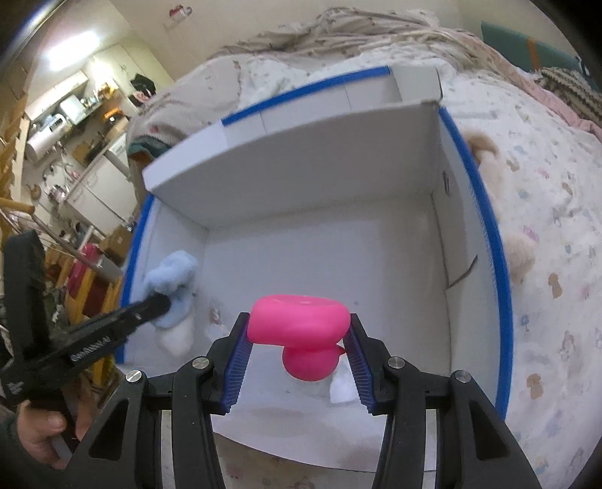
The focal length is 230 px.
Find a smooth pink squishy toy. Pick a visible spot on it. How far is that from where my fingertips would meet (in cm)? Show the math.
Where the fingertips would meet: pixel (301, 324), depth: about 12.9 cm
Smooth pink squishy toy: pixel (299, 320), depth: about 9.3 cm
Forward = object depth - fingertip depth = 9.3 - 12.9 = -3.6 cm
Right of the fingertips: about -0.1 cm
Down from the fingertips: about -1.2 cm
Total distance = sqrt(forward^2 + right^2 + down^2) = sqrt((-3.6)^2 + (-0.1)^2 + (-1.2)^2) = 3.8 cm
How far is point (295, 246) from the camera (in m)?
0.272
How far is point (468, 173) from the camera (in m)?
0.103
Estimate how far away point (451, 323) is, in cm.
17.2
